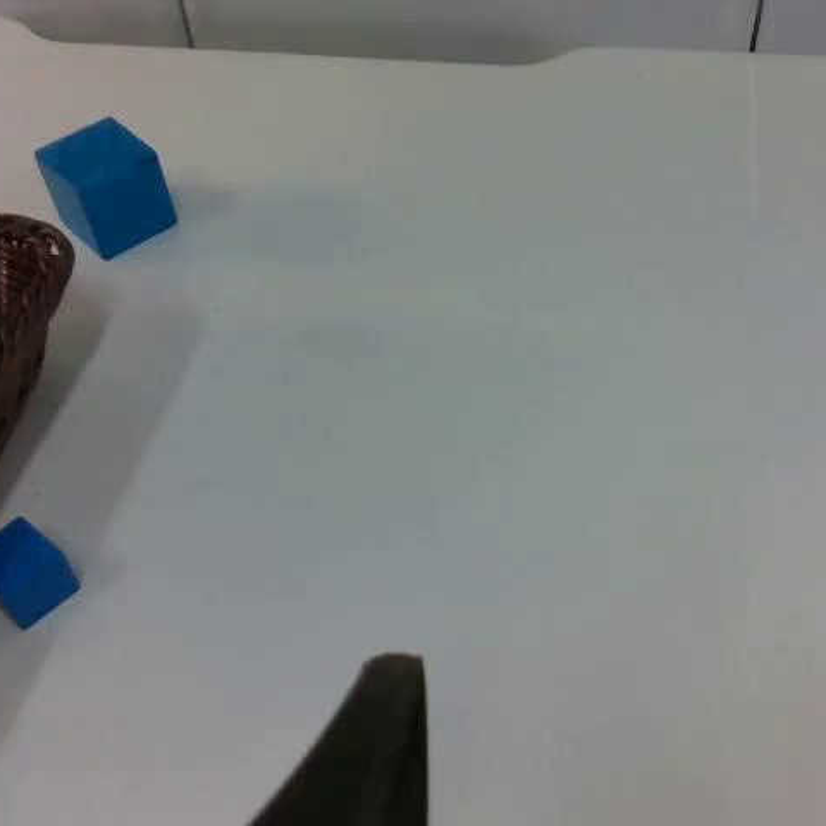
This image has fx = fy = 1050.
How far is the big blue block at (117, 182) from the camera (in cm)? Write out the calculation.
True span ≈ 6.6 cm
Edges: (57, 211), (158, 163)
Span in the image = √((158 − 57)² + (211 − 163)²) = 112 px
Depth = focal length × true span / span in the image = 1050 × 6.6 / 112 = 61.9 cm
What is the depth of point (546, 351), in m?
0.550
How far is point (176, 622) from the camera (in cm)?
44.5
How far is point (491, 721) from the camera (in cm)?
41.5
